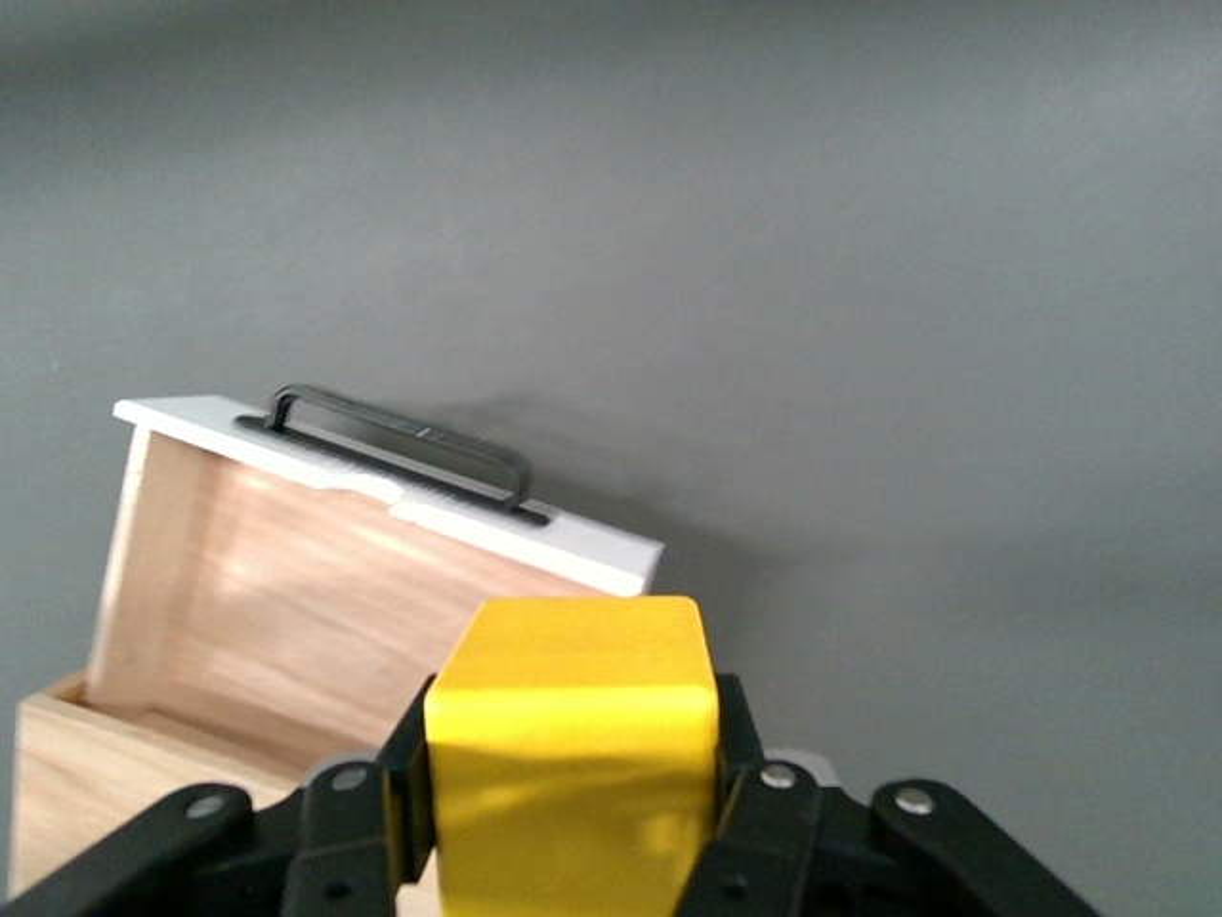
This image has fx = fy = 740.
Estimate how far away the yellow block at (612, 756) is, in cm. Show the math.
Physical span: about 4.9 cm
Edges: (430, 756), (715, 756)
Span in the image = 715 - 430 = 285 px
Depth = focal length * physical span / span in the image = 740 * 4.9 / 285 = 12.7 cm
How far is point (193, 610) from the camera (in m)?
0.506
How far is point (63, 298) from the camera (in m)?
0.610
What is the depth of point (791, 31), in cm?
47.2
